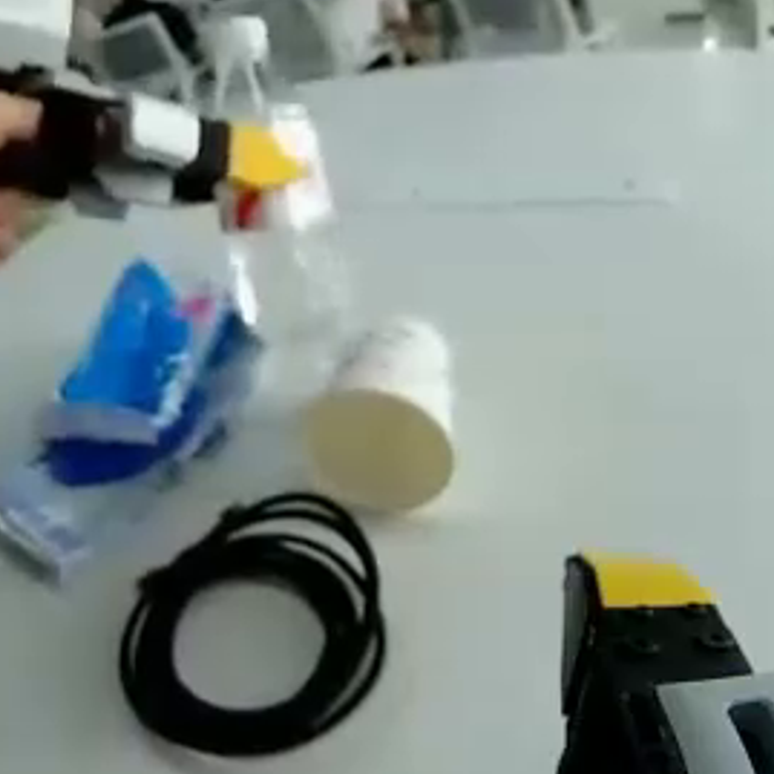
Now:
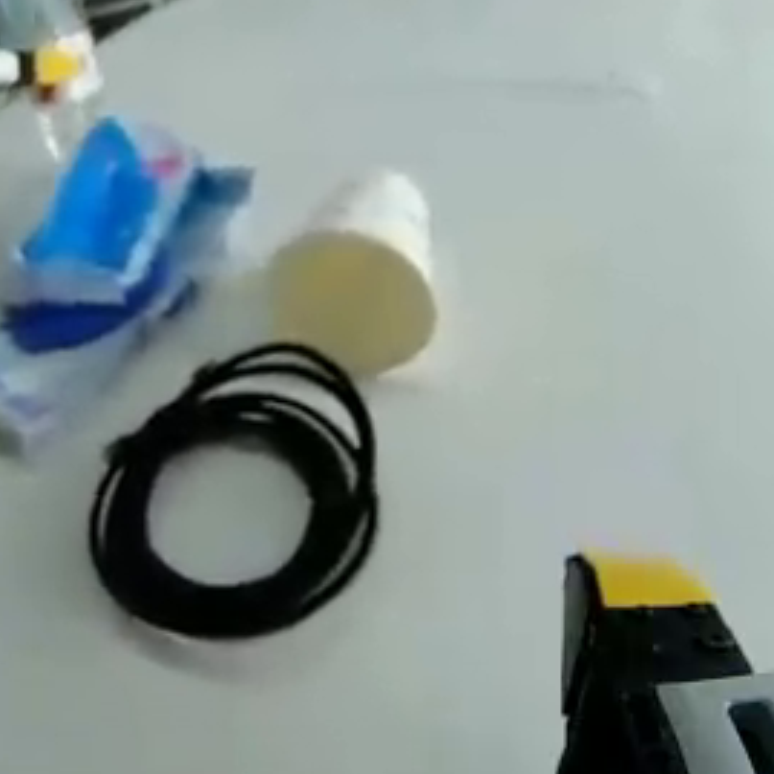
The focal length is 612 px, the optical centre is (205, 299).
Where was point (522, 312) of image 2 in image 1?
[533, 447]
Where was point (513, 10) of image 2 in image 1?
[534, 120]
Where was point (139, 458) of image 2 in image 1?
[167, 593]
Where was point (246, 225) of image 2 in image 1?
[273, 367]
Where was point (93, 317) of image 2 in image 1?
[127, 455]
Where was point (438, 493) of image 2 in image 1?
[445, 626]
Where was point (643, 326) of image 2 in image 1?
[650, 452]
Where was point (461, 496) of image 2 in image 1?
[467, 628]
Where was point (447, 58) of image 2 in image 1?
[469, 180]
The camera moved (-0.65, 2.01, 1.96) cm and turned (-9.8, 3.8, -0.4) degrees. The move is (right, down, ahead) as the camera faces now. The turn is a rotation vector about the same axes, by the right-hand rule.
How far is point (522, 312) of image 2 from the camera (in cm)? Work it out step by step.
Same point in image 1: (533, 447)
Lens distortion: too large to triangulate
Estimated depth ~ 25.2 cm
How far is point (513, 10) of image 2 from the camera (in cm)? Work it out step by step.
Same point in image 1: (534, 120)
Lens distortion: too large to triangulate
Estimated depth ~ 56.6 cm
